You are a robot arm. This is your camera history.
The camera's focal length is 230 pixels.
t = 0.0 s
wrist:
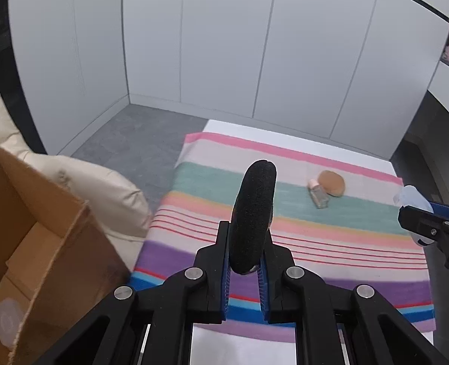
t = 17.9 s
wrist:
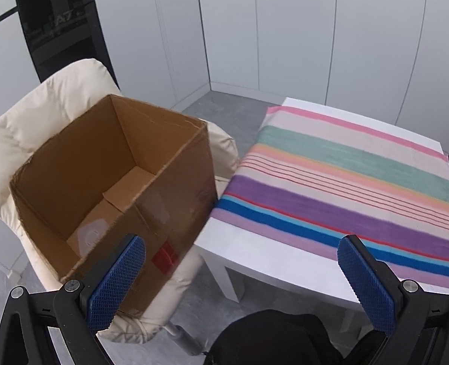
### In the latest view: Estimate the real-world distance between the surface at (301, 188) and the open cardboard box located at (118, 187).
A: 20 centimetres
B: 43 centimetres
B

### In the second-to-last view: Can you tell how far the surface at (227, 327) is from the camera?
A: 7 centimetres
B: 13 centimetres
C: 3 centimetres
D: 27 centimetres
D

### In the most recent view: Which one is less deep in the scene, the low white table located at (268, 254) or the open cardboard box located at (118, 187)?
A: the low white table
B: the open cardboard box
A

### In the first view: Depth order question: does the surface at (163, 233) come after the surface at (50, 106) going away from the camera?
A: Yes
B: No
B

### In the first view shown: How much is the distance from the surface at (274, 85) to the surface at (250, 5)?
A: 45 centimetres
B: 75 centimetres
A

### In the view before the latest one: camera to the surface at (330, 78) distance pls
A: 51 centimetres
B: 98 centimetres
B

